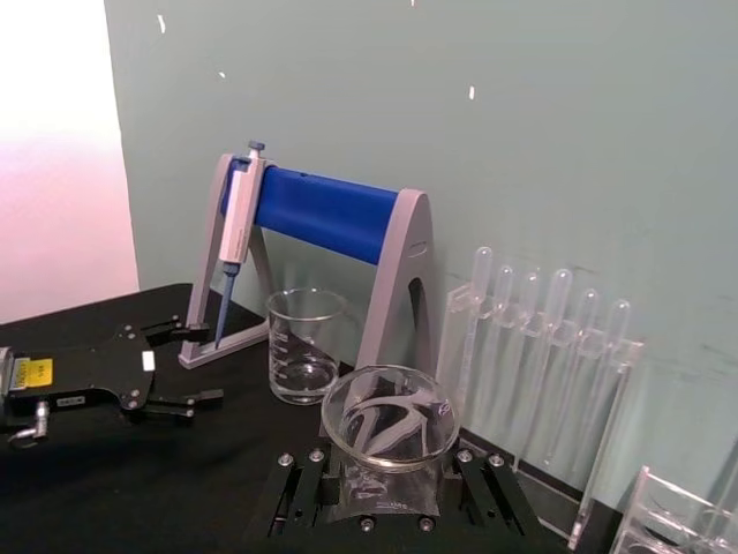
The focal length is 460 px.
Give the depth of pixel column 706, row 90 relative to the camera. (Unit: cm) 31.5 centimeters
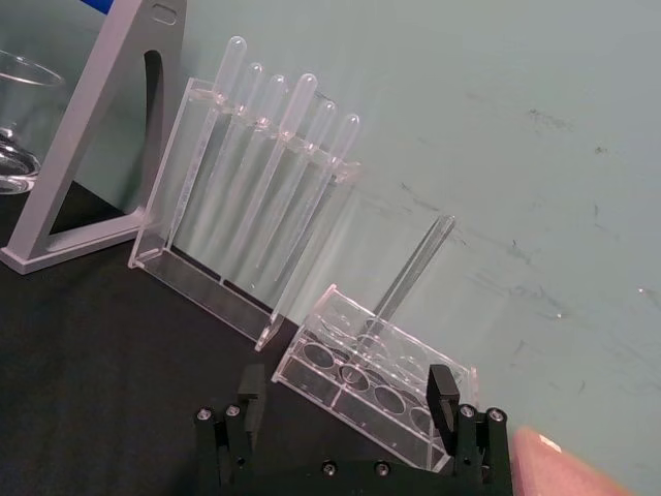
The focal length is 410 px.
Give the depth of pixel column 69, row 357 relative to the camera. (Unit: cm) 27.8 centimeters
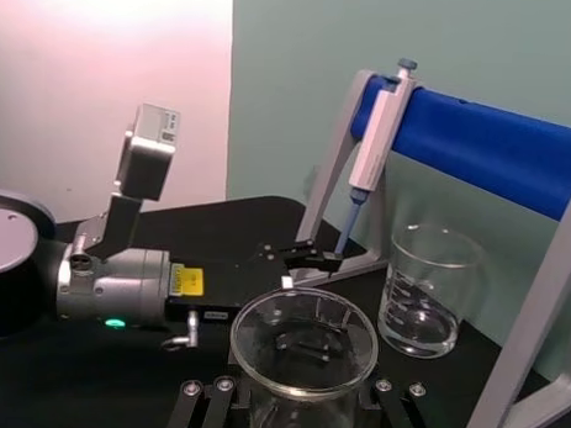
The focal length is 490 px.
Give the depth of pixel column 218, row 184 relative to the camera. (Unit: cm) 116.8 centimeters
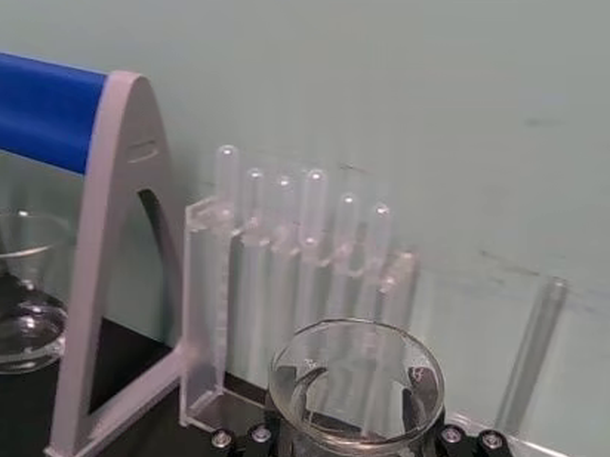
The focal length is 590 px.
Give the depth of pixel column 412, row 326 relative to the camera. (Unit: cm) 43.3 centimeters
